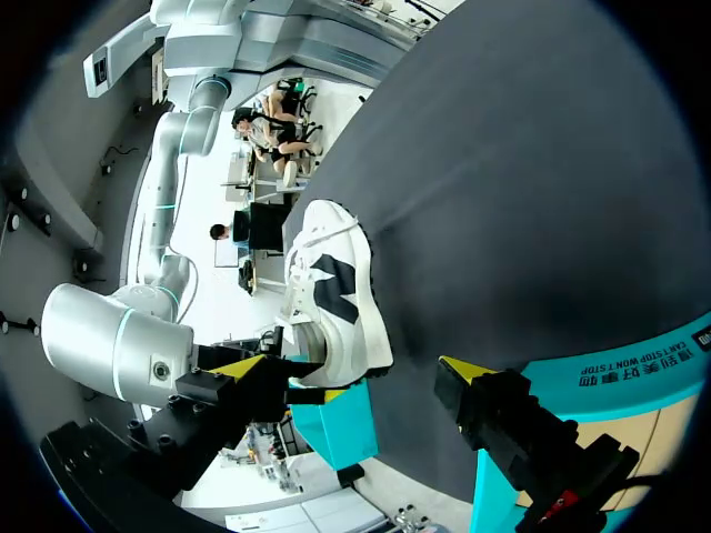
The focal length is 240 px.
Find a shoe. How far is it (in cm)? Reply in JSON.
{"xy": [331, 311], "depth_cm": 28.9}
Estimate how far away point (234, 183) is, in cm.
309.6
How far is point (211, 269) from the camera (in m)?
2.87
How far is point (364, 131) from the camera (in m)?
0.53
